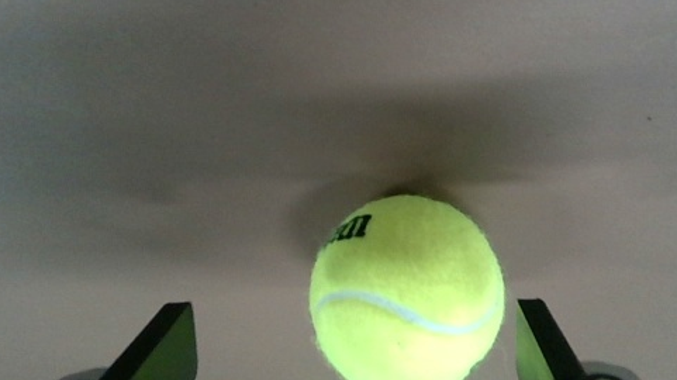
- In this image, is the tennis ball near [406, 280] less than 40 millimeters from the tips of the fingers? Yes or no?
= yes
